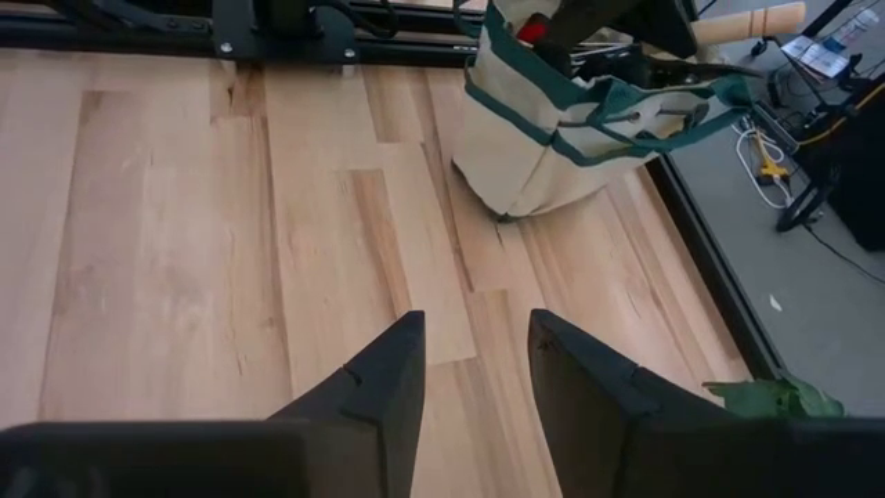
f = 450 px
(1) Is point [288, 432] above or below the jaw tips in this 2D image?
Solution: Below.
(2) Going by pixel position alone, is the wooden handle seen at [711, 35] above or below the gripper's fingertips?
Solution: Above.
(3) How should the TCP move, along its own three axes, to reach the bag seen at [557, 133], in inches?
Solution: 2.6 in to the right; 1.0 in up; 8.2 in forward.
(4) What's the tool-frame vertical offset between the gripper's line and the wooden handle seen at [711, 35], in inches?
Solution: 3.4 in up.
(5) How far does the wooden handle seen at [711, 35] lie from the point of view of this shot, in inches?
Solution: 11.8 in.
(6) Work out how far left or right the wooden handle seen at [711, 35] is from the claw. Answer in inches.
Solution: 6.8 in to the right.
